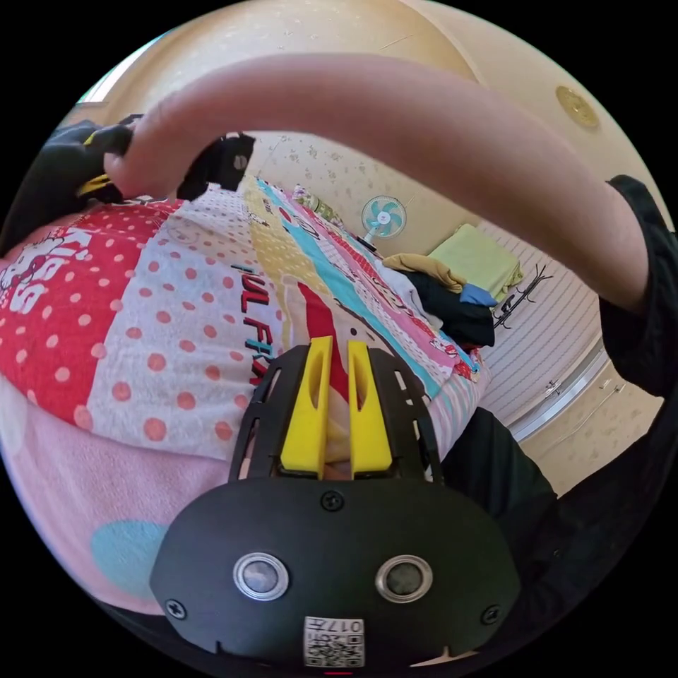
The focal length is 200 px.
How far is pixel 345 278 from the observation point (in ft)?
1.544

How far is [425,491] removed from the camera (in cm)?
4.6

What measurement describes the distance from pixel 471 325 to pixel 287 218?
3.138 feet

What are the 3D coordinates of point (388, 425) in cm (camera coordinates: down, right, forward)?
(3.1, 1.8, 7.4)

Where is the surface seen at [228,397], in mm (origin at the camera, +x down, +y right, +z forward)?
(28, -62, 96)

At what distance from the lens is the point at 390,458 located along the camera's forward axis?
63mm

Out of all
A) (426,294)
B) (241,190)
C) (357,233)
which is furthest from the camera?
(357,233)

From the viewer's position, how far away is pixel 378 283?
759mm

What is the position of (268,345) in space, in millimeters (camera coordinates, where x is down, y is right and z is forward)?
(-1, -57, 146)

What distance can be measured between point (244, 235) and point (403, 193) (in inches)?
87.66

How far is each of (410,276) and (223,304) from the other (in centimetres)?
88.5

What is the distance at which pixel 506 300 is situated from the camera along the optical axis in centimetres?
212.9

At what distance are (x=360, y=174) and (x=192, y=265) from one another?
2006mm

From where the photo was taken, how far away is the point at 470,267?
7.389 ft

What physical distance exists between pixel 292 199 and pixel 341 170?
58.8cm

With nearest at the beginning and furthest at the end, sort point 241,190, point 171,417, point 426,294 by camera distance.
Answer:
1. point 171,417
2. point 241,190
3. point 426,294

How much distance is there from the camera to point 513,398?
2.234 metres

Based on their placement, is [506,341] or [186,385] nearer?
[186,385]

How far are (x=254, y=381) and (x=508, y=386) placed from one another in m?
3.352

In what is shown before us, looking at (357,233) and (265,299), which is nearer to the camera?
(265,299)

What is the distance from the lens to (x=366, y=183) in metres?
1.511

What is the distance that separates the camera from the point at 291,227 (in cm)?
52.5
